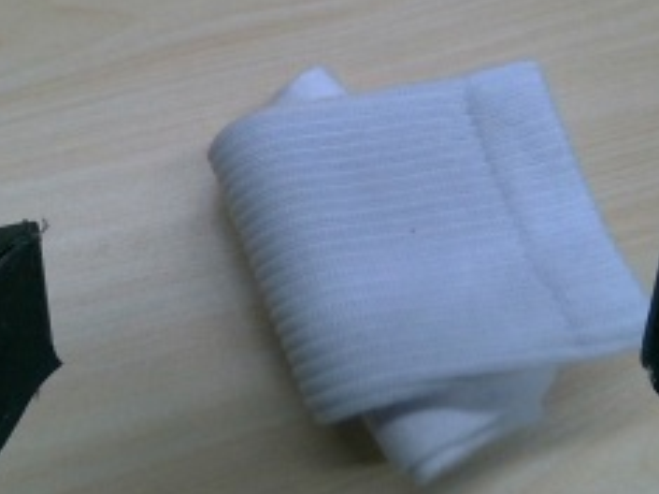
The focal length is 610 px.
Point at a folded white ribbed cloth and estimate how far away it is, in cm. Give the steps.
Pixel: (419, 256)
Opposite edges: (356, 94), (513, 430)
Size in pixels = √((513 − 356)² + (430 − 94)²) = 371 px
Real size ≈ 8.3 cm
Distance = focal length × real size / size in pixels = 610 × 8.3 / 371 = 13.6 cm
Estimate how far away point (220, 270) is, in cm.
16.4
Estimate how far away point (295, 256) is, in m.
0.131
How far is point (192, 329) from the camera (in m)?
0.157
